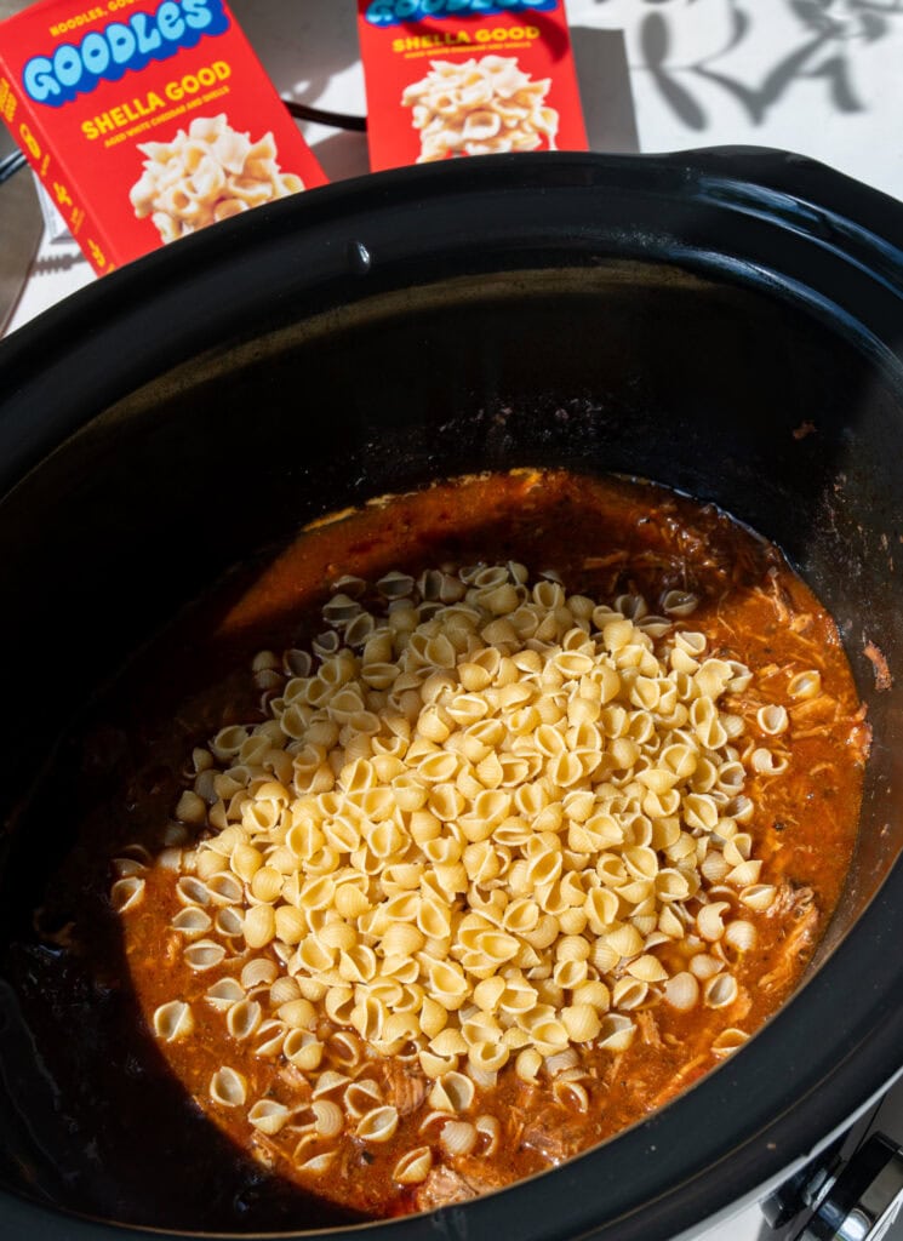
estimated depth of the pile of pasta shells: 54 cm.
the surface at (331, 758) distance from lens: 56 cm.
the surface at (87, 1030) camera depth: 53 cm.
